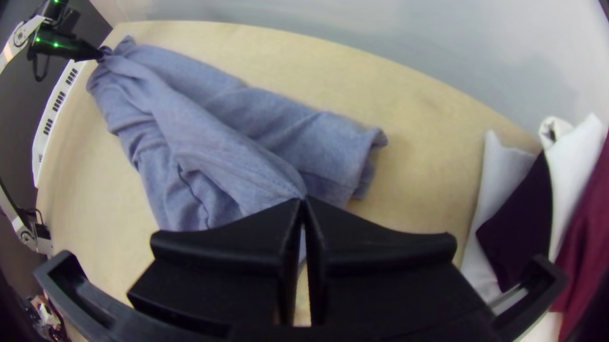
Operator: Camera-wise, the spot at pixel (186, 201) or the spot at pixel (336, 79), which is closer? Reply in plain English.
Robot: The spot at pixel (186, 201), by the look of it.
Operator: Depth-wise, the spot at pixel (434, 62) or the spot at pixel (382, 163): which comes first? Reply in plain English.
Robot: The spot at pixel (382, 163), by the look of it.
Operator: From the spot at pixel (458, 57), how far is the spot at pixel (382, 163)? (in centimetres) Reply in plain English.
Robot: approx 26.2 centimetres
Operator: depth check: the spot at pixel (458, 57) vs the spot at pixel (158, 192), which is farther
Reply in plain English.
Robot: The spot at pixel (458, 57), by depth.
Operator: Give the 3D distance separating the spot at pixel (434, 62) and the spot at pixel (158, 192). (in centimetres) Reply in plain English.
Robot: Straight line: 45.0 centimetres.
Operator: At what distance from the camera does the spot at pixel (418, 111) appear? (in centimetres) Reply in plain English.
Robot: Roughly 20.9 centimetres from the viewpoint.
